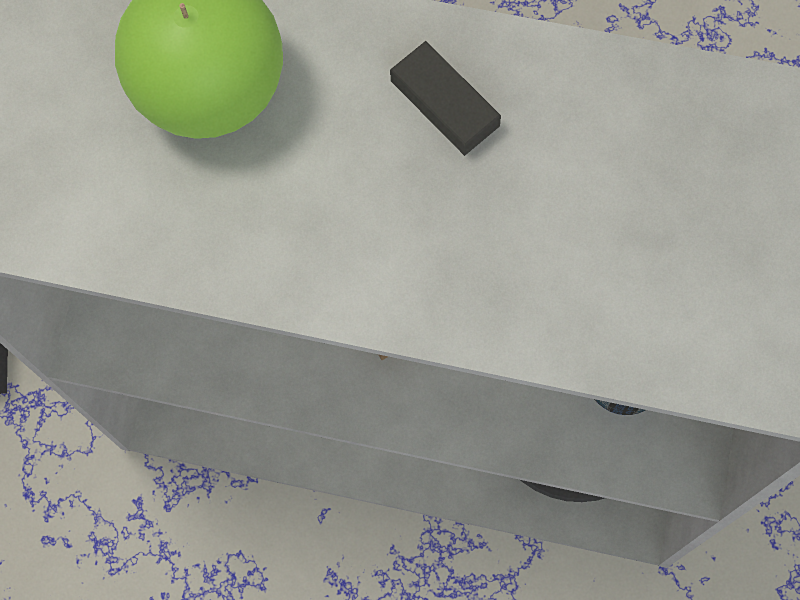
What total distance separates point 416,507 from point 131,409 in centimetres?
25.8

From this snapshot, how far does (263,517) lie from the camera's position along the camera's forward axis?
3.849 ft

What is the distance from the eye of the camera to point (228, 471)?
3.877ft

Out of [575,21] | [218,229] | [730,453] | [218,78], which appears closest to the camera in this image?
[218,78]

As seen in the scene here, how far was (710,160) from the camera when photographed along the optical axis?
701 millimetres

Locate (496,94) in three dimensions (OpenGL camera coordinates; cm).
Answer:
(5.1, 10.8, -71.5)

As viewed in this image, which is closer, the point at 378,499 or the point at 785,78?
the point at 785,78

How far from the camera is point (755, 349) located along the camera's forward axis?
670 millimetres

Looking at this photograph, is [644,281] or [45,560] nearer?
[644,281]

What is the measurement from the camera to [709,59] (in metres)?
0.718

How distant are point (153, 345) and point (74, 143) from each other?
0.260 m

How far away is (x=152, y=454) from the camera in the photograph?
1.185m

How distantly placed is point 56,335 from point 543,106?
408 mm

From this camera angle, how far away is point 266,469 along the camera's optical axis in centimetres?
117.8

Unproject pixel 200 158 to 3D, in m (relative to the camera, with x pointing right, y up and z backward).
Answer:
(-0.104, 0.073, -0.708)

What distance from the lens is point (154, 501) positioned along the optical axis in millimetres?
1180

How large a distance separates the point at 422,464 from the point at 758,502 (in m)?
0.409
